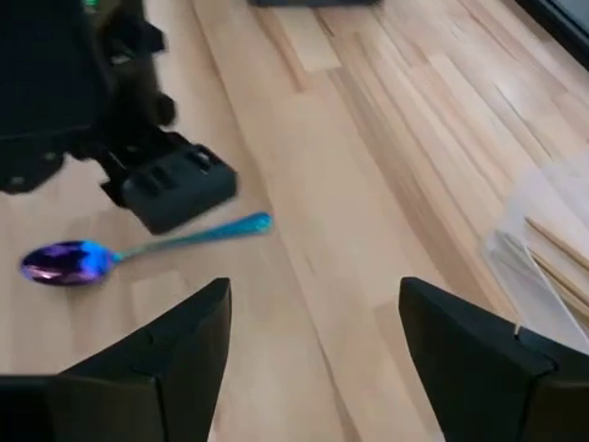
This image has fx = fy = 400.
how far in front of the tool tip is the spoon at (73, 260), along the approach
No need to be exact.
About 19 centimetres, forward only.
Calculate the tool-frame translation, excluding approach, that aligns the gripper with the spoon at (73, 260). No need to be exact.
Aligning the claw with the spoon at (73, 260) in the gripper's own frame takes 18 centimetres to the left and 8 centimetres down.
